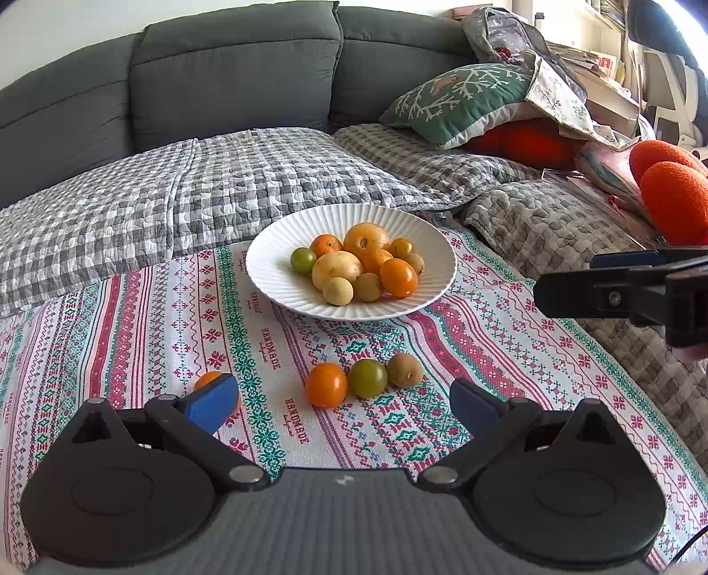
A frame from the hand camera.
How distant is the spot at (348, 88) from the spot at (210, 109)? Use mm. 381 mm.
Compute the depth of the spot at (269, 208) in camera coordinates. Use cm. 40.9 cm.
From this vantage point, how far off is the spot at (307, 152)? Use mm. 592 mm.
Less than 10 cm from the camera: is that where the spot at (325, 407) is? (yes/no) No.
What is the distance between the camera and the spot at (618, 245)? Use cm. 31.1 cm.
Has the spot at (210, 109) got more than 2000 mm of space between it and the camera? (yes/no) No.
